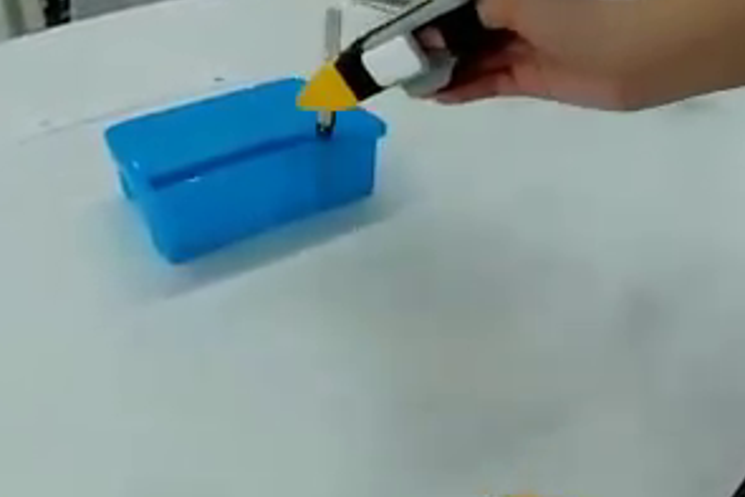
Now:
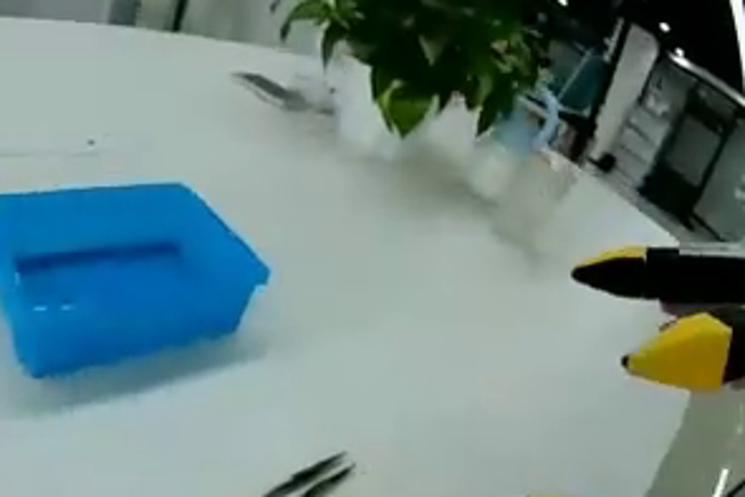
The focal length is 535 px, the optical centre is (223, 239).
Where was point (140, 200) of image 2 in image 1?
[258, 99]
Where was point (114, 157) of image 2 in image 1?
[241, 84]
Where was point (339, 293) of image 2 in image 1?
[479, 149]
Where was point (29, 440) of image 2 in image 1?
[169, 315]
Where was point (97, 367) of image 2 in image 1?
[235, 245]
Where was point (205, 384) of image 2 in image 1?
[345, 243]
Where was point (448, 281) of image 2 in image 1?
[593, 125]
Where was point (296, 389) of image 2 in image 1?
[440, 235]
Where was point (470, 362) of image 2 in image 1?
[627, 192]
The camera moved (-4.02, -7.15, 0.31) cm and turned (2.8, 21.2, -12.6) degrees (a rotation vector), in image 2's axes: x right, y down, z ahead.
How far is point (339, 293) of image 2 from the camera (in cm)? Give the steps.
In image 1: (479, 149)
Lens distortion: too large to triangulate
Depth by eye ≈ 46.3 cm
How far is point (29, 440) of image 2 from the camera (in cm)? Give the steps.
In image 1: (169, 315)
Lens distortion: too large to triangulate
Depth by eye ≈ 26.2 cm
